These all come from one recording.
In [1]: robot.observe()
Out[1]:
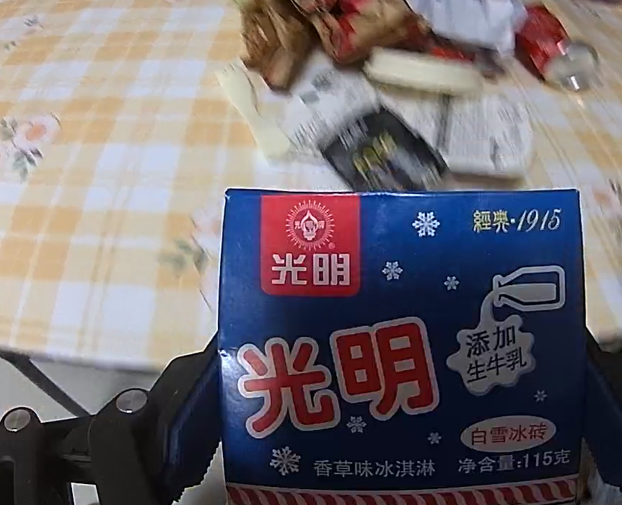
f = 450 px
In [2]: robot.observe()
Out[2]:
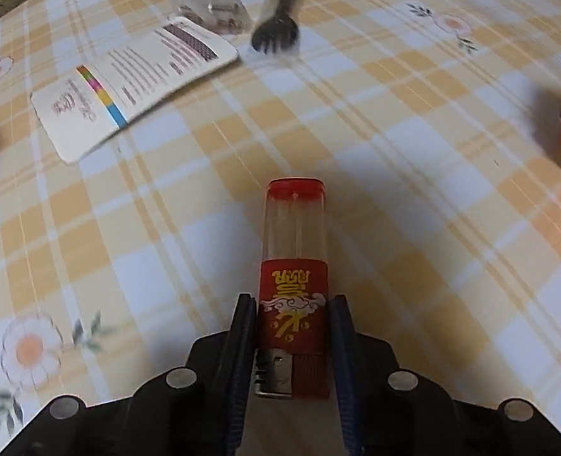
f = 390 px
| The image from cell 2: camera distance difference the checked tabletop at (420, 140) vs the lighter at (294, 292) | 5.1 cm |
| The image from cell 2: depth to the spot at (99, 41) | 22.8 cm |
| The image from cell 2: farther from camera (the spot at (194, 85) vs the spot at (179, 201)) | The spot at (194, 85) |
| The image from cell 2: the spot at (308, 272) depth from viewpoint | 12.9 cm |
